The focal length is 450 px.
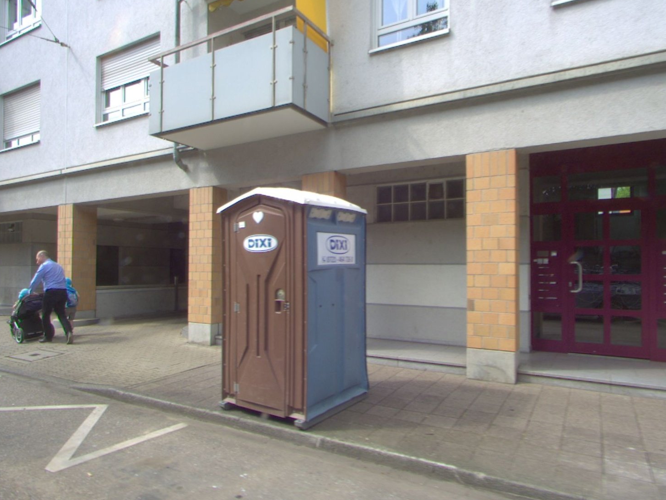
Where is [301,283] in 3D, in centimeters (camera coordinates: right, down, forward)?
(-29, 29, 410)

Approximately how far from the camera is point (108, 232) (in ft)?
52.5

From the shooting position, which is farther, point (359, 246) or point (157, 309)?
point (157, 309)

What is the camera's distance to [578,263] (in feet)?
21.5

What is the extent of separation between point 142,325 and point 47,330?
1924mm

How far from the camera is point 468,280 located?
7.12 meters

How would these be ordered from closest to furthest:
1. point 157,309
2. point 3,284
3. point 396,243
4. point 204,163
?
point 396,243
point 204,163
point 157,309
point 3,284

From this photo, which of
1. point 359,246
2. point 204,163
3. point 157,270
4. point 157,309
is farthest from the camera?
point 157,270

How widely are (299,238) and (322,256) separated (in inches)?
12.3

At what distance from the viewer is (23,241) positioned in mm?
14265

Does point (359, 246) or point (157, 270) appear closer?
point (359, 246)

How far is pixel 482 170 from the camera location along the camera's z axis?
5.75 meters

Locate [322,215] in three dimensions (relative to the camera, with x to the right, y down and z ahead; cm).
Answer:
(-10, -33, 442)

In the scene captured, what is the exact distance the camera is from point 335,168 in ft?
22.5

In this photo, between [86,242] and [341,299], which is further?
[86,242]

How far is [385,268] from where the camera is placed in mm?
7852

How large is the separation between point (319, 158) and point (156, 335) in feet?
16.1

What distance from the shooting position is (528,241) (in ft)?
21.8

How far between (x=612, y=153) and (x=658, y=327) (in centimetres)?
237

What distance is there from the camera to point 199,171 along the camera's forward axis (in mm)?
8376

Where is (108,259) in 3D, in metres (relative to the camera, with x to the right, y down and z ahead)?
(-8.15, 0.35, 16.21)

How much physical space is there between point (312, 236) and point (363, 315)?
1.29 m

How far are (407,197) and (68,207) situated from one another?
800 centimetres
